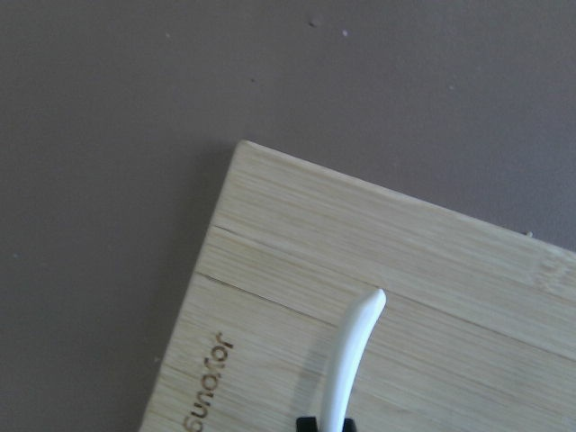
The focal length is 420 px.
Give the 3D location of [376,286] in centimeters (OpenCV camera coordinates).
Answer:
(3.8, 3.1, 17.9)

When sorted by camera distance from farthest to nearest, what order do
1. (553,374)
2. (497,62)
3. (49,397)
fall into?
(49,397)
(497,62)
(553,374)

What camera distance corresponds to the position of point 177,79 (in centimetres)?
20.9

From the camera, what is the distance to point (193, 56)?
208mm

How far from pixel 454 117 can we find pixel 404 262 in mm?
72

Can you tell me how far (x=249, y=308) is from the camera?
0.185 metres

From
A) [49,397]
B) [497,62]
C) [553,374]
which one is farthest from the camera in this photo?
[49,397]

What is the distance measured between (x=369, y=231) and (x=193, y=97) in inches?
4.28

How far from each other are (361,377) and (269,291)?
2.12 inches

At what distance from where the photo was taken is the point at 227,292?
7.33 inches

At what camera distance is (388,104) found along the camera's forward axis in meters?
0.196

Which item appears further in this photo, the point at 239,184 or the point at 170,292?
the point at 170,292

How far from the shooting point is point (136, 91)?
0.693ft

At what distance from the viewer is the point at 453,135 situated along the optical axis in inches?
7.59

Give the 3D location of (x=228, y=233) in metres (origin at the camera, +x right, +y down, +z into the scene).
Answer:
(-0.027, 0.008, 0.187)

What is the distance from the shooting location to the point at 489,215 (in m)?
0.190

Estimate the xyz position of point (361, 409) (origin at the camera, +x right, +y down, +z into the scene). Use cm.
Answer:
(3.1, 8.4, 17.9)

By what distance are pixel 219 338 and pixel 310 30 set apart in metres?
0.151

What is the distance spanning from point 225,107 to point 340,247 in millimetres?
90

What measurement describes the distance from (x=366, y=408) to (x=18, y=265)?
0.188 m

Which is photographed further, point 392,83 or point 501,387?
point 392,83

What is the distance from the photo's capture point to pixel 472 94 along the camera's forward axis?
0.192 m

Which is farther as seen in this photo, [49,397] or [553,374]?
[49,397]
